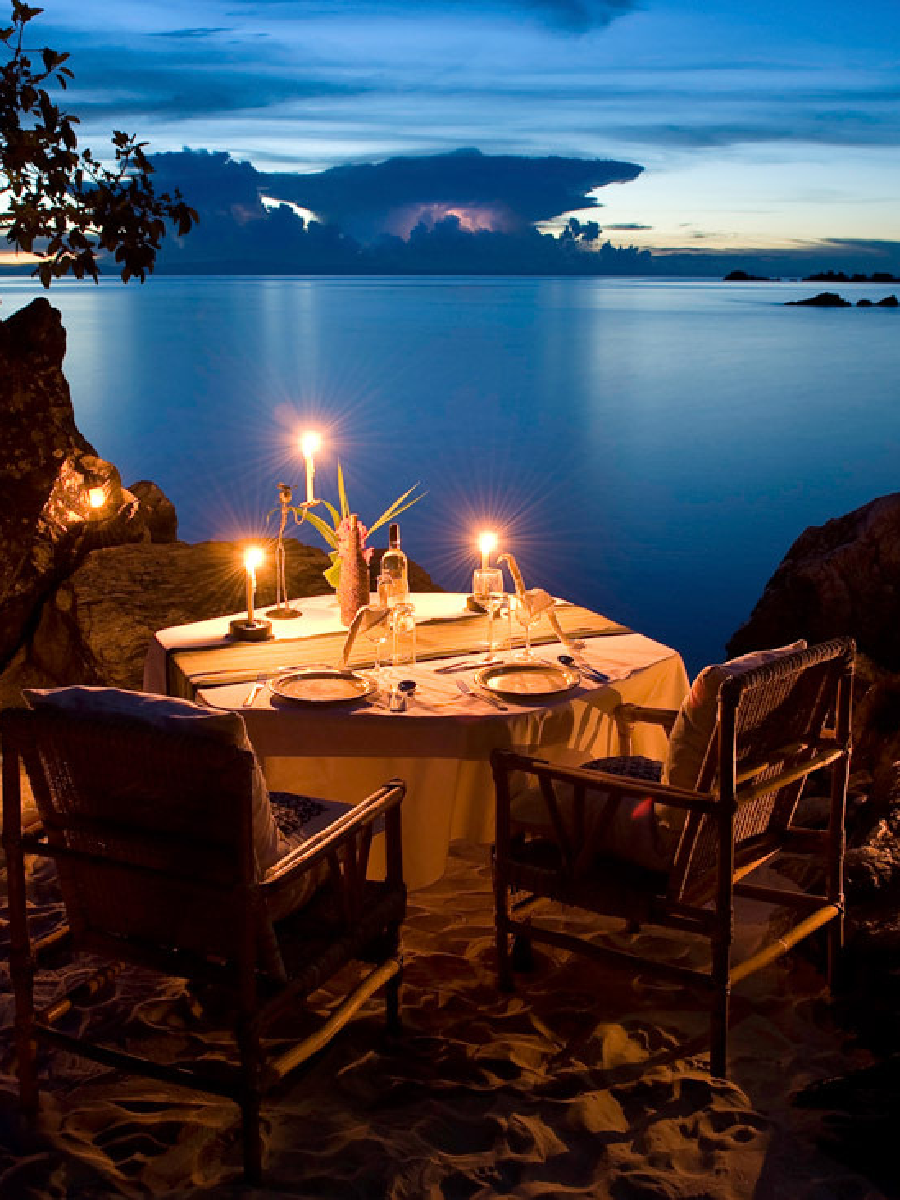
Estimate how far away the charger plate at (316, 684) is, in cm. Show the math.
Opposite edges: (268, 686), (376, 686)
Real size ≈ 29.5 cm
Size in the image = 376 − 268 = 108 px
Focal length ≈ 1170 px
Distance = focal length × real size ÷ size in the image = 1170 × 29.5 ÷ 108 = 319.6 cm
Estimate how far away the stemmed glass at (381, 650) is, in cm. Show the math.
Opposite edges: (374, 604), (383, 686)
Real size ≈ 23.9 cm
Size in the image = √((383 − 374)² + (686 − 604)²) = 82 px
Distance = focal length × real size ÷ size in the image = 1170 × 23.9 ÷ 82 = 341.0 cm
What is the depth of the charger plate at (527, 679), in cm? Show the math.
Opposite edges: (475, 679), (579, 682)
Real size ≈ 28.7 cm
Size in the image = √((579 − 475)² + (682 − 679)²) = 104 px
Distance = focal length × real size ÷ size in the image = 1170 × 28.7 ÷ 104 = 322.9 cm
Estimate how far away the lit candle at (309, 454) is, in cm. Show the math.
Opposite edges: (310, 427), (310, 504)
Real size ≈ 25.6 cm
Size in the image = 504 − 427 = 77 px
Distance = focal length × real size ÷ size in the image = 1170 × 25.6 ÷ 77 = 389.0 cm
